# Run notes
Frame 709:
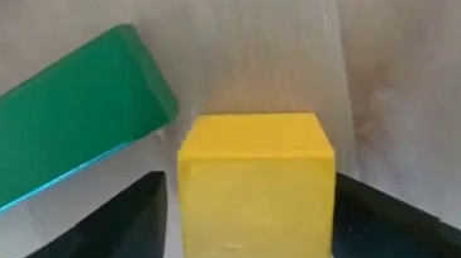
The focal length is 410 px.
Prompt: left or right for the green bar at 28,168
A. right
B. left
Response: B.

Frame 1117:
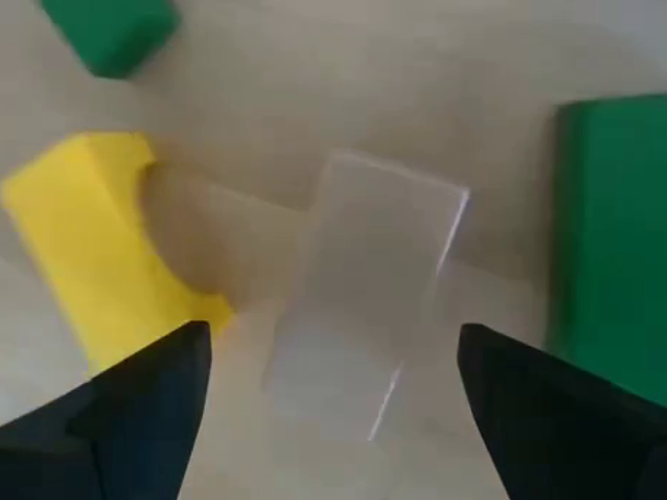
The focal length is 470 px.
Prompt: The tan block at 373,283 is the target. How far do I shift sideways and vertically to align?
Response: Right by 0.3 in / up by 0.5 in

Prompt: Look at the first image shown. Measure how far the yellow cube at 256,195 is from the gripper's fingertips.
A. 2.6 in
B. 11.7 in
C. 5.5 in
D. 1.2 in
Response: D.

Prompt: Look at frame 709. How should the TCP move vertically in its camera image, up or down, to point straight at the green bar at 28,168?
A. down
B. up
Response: B.

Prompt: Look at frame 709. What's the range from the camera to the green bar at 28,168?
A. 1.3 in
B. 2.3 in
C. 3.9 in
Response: C.

